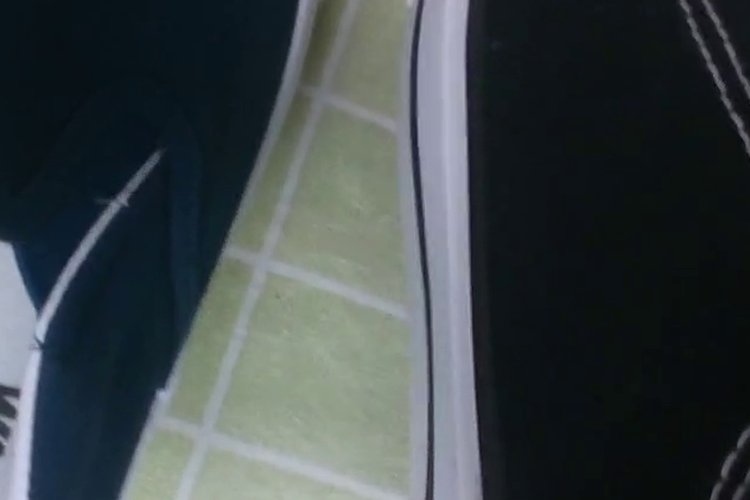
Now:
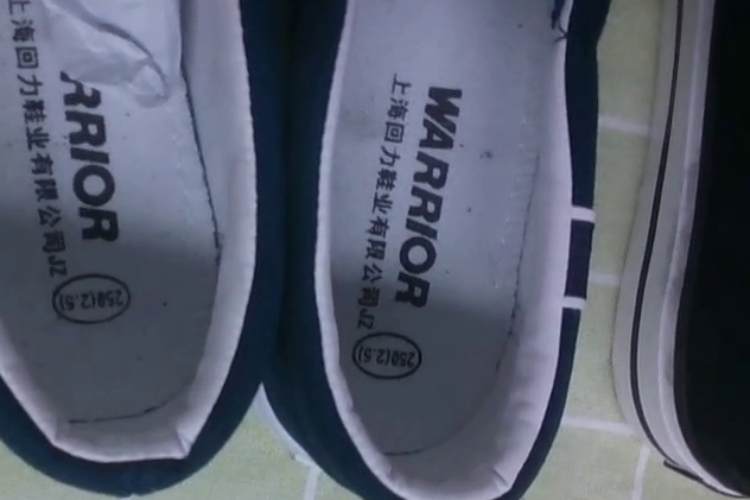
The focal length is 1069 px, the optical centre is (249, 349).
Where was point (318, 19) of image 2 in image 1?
out of view
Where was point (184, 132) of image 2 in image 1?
out of view
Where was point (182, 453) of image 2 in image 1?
out of view
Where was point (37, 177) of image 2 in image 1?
out of view
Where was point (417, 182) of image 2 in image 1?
out of view
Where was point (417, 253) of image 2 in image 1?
out of view
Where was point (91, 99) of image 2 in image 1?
out of view
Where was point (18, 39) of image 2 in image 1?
out of view
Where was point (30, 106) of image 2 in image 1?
out of view
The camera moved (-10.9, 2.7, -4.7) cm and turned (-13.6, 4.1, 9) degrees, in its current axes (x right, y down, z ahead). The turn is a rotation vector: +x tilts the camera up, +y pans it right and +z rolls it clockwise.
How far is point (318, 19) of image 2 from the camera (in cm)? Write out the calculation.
In image 1: out of view, so can't triangulate
Depth by eye ≈ 19.7 cm
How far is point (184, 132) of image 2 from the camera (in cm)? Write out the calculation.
In image 1: out of view, so can't triangulate
Depth by eye ≈ 23.2 cm
